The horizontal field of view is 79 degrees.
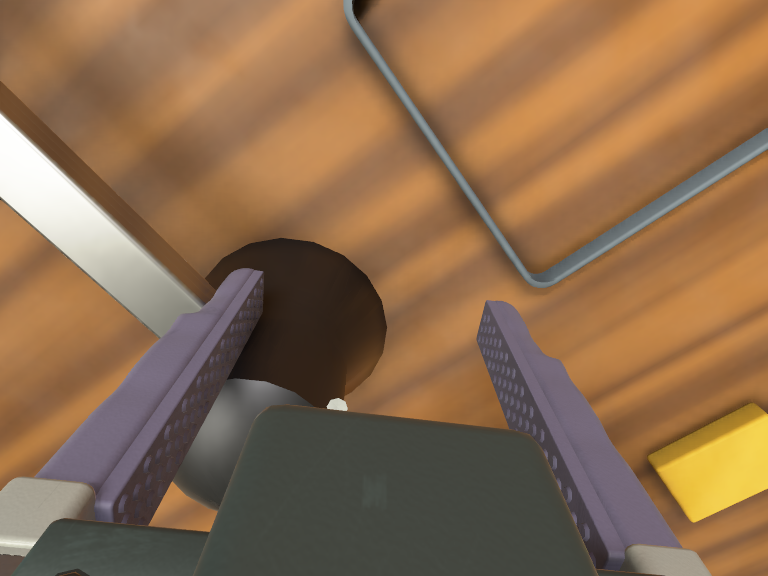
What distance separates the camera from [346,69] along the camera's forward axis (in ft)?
0.568

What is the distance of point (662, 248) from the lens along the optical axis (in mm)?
204

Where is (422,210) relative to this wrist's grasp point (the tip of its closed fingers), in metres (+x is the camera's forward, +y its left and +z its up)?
(0.027, -0.020, 0.039)

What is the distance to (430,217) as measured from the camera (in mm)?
196

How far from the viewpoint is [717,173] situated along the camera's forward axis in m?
0.182

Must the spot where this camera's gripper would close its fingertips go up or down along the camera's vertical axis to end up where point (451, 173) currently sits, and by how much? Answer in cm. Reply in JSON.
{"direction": "up", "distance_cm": 5.1}

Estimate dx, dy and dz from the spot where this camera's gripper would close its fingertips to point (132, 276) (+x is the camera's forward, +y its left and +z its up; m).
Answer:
(-0.022, 0.076, 0.010)

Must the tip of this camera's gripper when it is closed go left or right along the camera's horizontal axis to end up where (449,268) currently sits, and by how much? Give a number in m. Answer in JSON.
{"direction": "right", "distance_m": 0.033}

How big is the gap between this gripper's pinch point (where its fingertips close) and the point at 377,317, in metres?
0.041

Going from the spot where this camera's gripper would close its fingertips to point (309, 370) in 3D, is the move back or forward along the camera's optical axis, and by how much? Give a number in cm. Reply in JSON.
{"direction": "back", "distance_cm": 2.0}

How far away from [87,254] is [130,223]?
16 millimetres

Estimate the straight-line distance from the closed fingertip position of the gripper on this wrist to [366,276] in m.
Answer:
0.040

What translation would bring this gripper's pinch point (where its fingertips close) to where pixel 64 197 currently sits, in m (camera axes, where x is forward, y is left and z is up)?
(-0.032, 0.091, 0.033)

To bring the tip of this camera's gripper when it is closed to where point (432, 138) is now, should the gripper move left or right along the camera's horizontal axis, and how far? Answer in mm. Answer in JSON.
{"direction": "right", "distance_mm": 22}

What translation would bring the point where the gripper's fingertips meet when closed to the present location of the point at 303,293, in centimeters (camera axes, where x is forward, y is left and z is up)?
(1.5, 2.8, 0.4)

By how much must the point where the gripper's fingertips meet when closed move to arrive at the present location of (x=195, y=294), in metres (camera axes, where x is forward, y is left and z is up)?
(-0.017, 0.058, 0.004)

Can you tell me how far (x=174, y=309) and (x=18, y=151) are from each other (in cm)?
6.1

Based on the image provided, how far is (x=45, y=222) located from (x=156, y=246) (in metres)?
0.031

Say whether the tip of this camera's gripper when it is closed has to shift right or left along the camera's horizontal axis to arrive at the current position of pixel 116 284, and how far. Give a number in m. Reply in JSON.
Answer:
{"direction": "left", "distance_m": 0.082}

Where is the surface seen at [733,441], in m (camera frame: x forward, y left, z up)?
(0.233, -0.177, -0.078)
